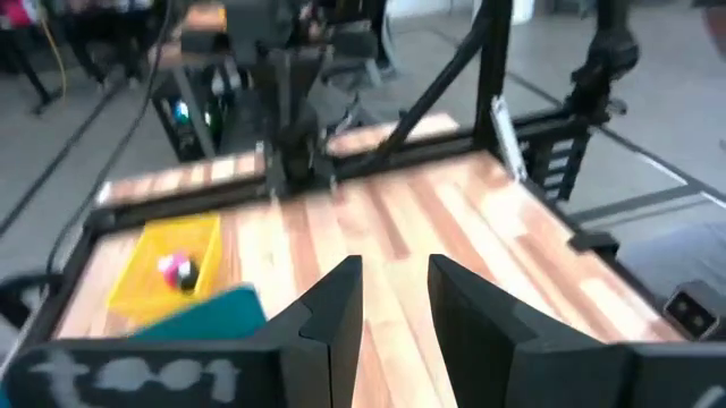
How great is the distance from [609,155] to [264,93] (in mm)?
2533

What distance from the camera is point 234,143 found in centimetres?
271.1

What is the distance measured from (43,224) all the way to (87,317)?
7.856 ft

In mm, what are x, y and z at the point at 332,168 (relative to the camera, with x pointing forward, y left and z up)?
(700, 63, 76)

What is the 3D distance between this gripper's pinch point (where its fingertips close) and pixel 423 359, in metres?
0.337

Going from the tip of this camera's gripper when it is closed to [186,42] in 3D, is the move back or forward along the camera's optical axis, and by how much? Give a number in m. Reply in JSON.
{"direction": "forward", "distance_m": 0.244}

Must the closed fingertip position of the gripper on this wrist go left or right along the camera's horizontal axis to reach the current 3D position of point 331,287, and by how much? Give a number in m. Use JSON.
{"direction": "left", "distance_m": 0.018}

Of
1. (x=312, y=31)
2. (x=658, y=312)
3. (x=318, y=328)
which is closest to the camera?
(x=318, y=328)

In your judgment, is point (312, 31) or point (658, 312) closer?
point (312, 31)

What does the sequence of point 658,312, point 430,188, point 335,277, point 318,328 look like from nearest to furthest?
point 318,328 < point 335,277 < point 658,312 < point 430,188

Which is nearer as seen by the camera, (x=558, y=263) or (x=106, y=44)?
(x=558, y=263)

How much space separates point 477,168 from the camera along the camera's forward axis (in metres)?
0.694

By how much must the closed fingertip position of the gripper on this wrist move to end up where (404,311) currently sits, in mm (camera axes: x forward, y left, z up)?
(349, -38, -110)

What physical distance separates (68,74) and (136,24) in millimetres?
1667

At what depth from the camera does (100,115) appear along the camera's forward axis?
143.07 inches

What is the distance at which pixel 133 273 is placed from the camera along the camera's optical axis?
492mm

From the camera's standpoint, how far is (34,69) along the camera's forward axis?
413.9cm

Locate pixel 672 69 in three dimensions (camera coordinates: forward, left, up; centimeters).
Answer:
(326.4, -275.2, 124.5)

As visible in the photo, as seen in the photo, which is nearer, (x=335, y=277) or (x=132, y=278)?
(x=335, y=277)

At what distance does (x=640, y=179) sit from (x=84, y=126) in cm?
424.3

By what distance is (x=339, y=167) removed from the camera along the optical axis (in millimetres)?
709

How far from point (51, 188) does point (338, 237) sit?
2.986 metres

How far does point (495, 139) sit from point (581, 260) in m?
0.297

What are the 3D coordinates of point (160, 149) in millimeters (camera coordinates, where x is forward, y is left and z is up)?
(2803, 1577, 454)

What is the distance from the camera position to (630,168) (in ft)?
7.134

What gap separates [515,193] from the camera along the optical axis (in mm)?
624

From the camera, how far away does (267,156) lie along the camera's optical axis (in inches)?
29.45
